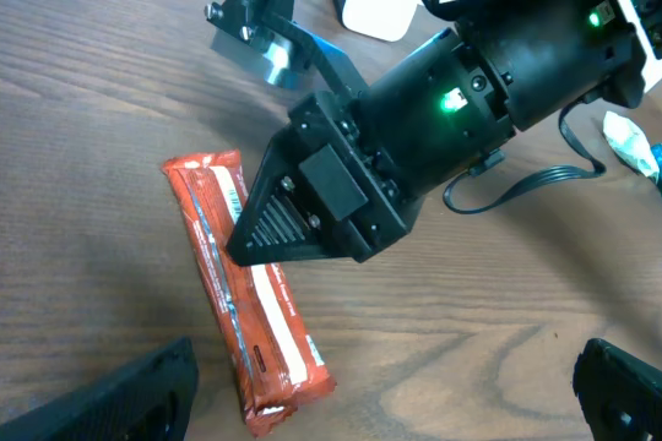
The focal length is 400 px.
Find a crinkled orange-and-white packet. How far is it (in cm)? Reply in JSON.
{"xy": [285, 380], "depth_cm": 21.0}
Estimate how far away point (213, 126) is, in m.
0.301
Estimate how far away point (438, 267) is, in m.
0.330
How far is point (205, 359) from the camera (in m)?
0.213
